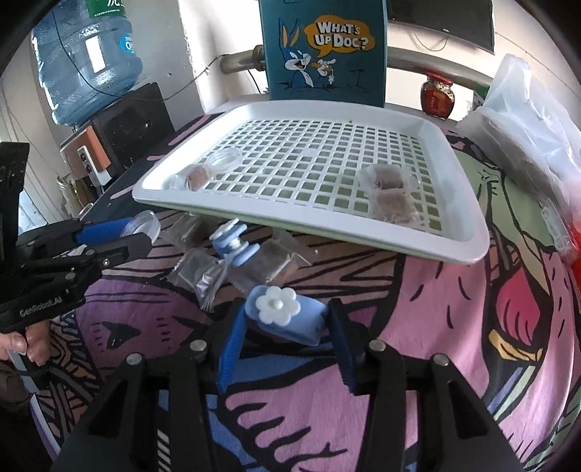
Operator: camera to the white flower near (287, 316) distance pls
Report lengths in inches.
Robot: 4.0 inches
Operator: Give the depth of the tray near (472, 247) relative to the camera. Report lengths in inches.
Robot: 4.0 inches
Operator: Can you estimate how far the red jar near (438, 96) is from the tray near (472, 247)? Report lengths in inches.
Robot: 16.8 inches
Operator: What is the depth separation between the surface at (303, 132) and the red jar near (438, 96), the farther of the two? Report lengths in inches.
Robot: 1.9 inches
